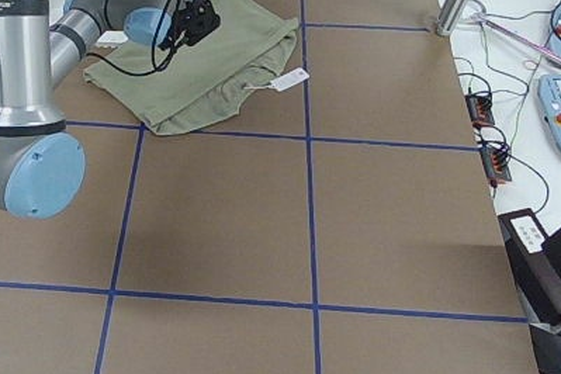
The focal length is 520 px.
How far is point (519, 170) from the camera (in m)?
1.306
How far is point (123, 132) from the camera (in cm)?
124.8
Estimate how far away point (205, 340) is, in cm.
97.0
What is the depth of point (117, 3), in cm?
93.6
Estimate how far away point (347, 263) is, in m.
1.057
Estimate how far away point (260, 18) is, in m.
1.475
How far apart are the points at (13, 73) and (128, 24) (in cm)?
30.7
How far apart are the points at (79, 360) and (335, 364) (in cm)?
46.7
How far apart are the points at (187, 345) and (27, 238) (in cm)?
40.3
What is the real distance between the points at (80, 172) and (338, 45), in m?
0.926
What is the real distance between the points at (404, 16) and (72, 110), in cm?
96.6
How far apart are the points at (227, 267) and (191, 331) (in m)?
0.144
